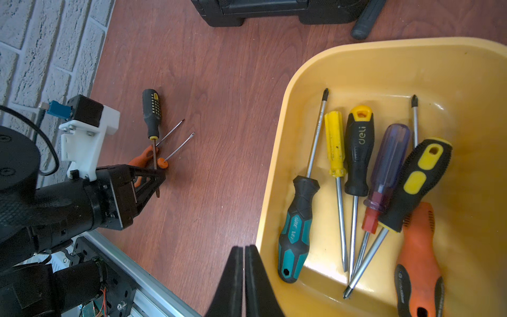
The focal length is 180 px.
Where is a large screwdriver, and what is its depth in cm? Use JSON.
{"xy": [294, 236], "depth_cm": 18.6}
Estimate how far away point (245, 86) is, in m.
0.270
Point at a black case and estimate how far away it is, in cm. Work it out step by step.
Position in the image: (220, 12)
Opposite edges: (199, 13), (360, 13)
Size in the image = 360 − 199 = 161 px
Actual size ≈ 23.2 cm
Depth = focal length × actual size / size in the image = 180 × 23.2 / 161 = 25.9 cm
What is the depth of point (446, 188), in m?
0.163
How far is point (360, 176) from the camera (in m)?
0.179
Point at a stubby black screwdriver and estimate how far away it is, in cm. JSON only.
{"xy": [150, 96], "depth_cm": 33.9}
